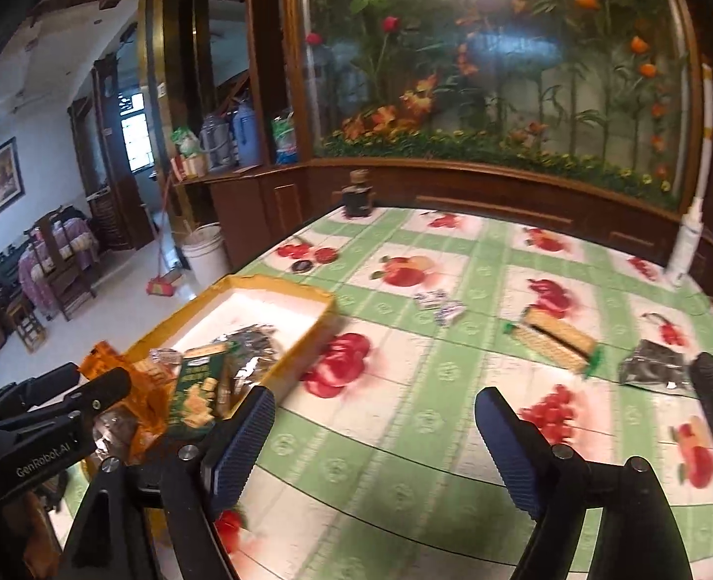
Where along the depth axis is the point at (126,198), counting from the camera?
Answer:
106.3 inches
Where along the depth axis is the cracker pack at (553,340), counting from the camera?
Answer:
9.8 inches
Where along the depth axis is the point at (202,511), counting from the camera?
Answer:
1.9 inches
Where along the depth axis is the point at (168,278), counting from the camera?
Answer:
81.9 inches
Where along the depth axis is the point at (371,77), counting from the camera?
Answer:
42.9 inches
